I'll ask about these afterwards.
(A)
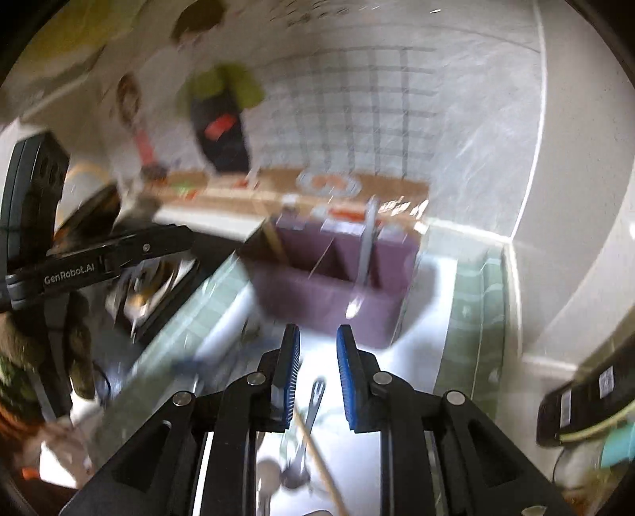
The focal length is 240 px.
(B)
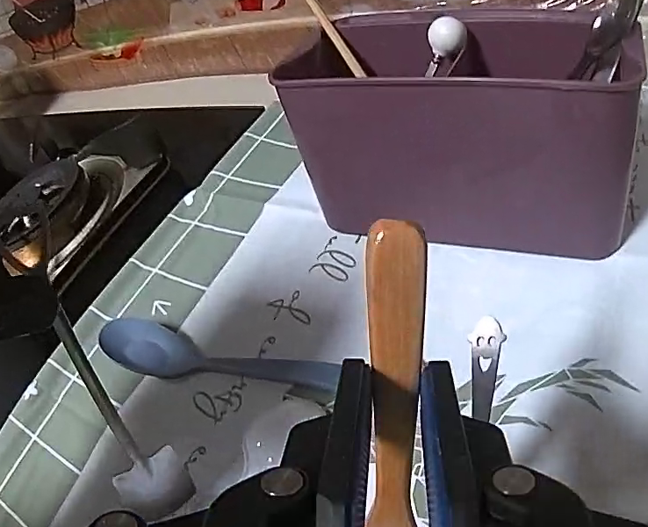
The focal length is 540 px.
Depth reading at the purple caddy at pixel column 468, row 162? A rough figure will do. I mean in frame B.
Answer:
The camera is 10 inches from the purple caddy at pixel column 468, row 162.
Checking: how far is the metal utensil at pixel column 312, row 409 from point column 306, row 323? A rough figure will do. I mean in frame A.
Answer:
Looks like 4 inches.
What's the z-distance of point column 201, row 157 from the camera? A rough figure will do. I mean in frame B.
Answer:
Its depth is about 18 inches.
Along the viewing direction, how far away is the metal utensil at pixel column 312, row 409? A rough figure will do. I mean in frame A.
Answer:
About 9 inches.
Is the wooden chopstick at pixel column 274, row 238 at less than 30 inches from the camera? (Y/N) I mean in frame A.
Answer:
Y.
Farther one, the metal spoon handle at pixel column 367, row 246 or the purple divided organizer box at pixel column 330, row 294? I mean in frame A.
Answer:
The metal spoon handle is farther.
